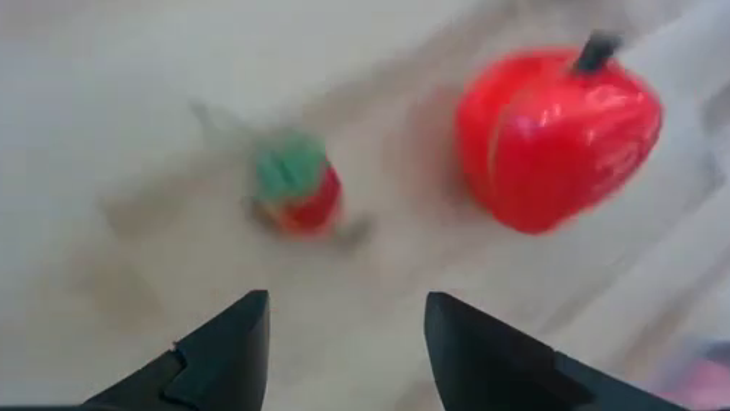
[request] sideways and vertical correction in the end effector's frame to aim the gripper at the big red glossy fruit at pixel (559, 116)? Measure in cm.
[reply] 6.4 centimetres to the right, then 4.0 centimetres up
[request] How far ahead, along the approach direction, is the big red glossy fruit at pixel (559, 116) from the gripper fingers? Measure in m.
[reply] 0.043 metres
